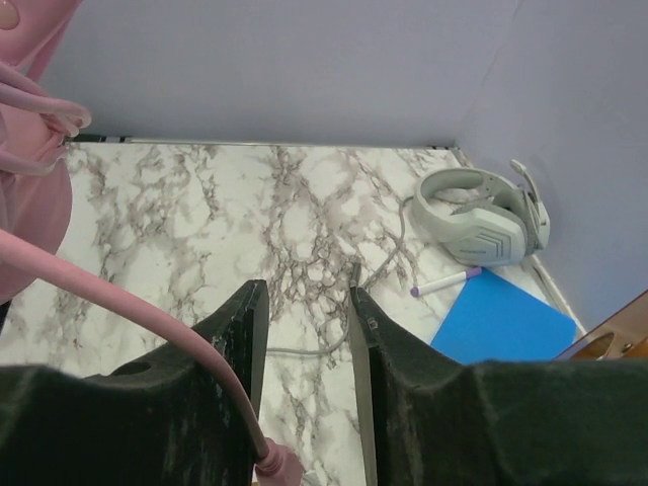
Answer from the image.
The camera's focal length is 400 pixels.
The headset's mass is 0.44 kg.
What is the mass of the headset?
The headset's mass is 0.44 kg.

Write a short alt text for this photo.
A black gripper points at a marble-patterned surface with a headset, a pen and a flat blue item on the right.

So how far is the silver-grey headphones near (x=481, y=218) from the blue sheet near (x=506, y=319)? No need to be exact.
About 14 cm.

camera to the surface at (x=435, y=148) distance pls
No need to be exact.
About 86 cm.

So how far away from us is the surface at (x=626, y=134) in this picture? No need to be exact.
About 50 cm.

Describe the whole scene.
A white surface with grey-brown marbling sits against plain pale walls, seen past two black gripper fingers. On the right are a light-coloured headset with a cable, a pen and a flat blue item. Pink parts and a pink cable cross the left side of the view.

